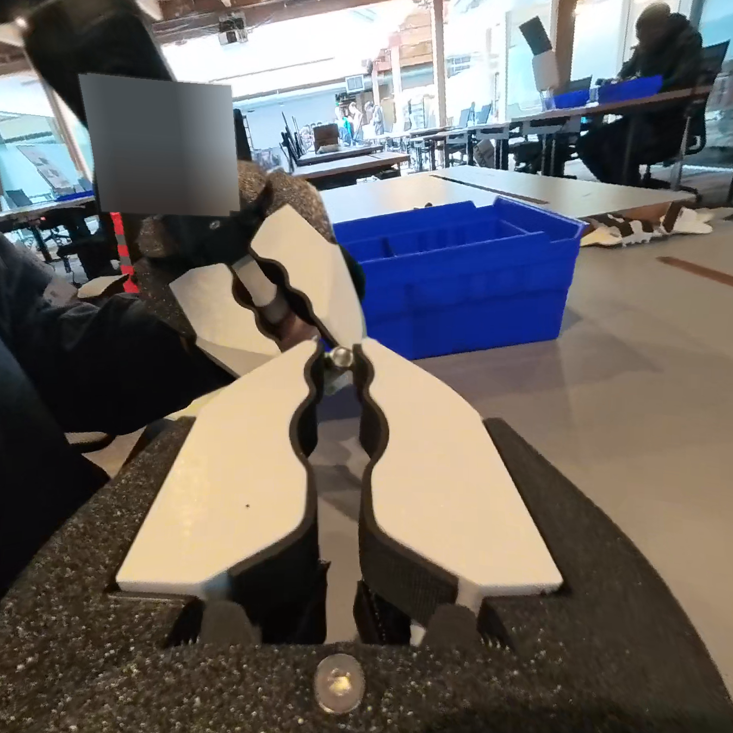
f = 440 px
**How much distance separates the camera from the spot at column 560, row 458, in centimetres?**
28 cm

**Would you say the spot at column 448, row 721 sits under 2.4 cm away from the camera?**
Nope

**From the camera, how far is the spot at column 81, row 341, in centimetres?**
33 cm

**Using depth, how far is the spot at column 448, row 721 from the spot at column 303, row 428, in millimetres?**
60 mm

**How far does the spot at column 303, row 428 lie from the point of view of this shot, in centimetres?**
10 cm

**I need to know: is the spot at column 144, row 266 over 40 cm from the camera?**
Nope

